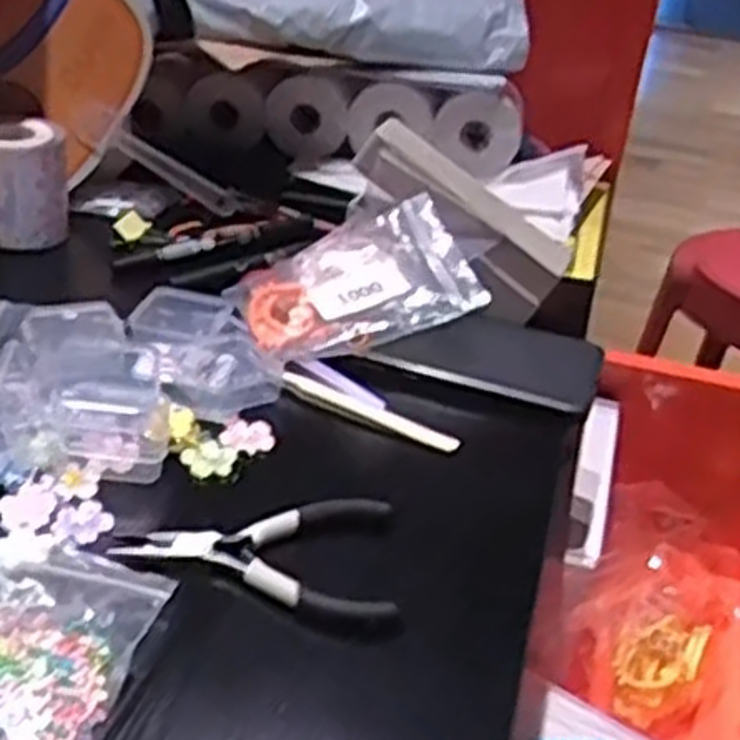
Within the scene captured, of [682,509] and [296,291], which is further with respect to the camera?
[682,509]

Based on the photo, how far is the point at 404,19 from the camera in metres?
0.702

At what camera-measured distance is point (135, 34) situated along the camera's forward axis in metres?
0.657

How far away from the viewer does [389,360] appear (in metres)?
0.563

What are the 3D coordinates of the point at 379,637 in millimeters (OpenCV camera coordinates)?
(4, 100, 411)

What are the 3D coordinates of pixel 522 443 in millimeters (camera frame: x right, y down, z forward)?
(73, 35, 533)

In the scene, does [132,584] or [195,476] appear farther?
[195,476]

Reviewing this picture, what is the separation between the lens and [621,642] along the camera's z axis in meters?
0.616

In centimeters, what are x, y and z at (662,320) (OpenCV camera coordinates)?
(39.0, -6.6, 151.2)

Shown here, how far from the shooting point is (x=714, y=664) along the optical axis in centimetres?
65.6

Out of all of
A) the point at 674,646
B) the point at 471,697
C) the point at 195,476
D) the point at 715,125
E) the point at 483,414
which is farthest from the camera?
the point at 715,125

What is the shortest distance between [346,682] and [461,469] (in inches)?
5.46

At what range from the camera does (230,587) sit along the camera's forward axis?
1.397ft

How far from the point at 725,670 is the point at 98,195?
1.569 ft

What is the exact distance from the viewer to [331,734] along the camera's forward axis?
0.370 meters

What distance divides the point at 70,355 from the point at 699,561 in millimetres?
430

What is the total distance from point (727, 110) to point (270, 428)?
8.311 ft

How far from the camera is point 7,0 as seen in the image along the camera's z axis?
63.4cm

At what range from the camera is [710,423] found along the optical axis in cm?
71.5

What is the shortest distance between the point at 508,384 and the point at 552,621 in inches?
5.80

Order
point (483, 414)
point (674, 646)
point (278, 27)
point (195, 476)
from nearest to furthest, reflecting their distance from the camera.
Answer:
point (195, 476)
point (483, 414)
point (674, 646)
point (278, 27)

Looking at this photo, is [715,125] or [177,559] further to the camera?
[715,125]

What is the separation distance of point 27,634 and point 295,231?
363mm
